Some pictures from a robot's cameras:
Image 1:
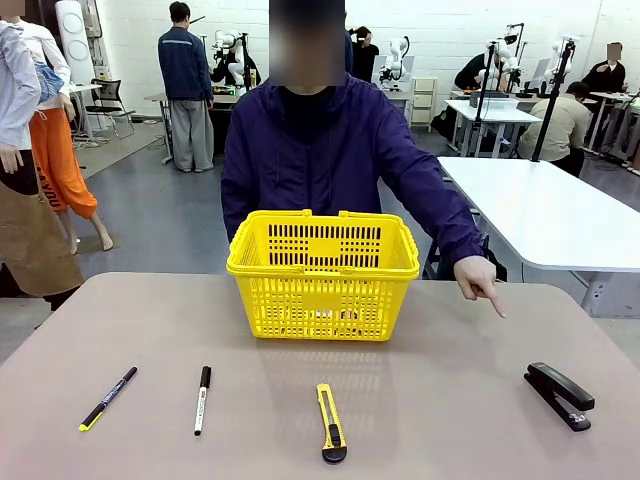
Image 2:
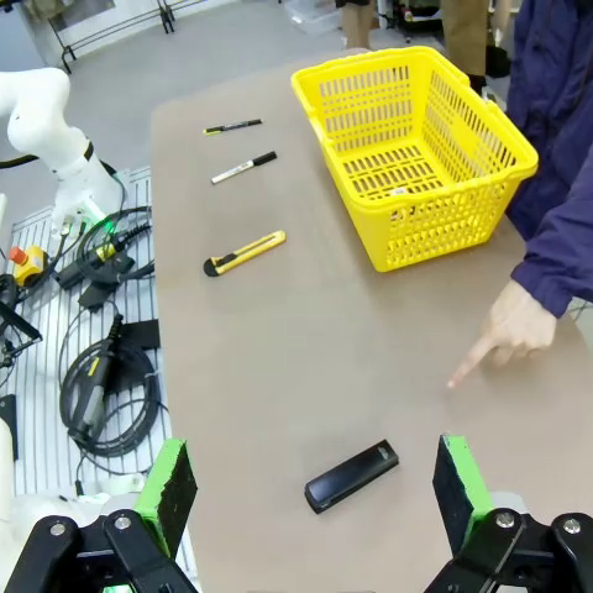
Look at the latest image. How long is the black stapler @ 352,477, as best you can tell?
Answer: 4.7 in
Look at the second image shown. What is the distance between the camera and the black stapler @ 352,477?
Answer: 19.5 in
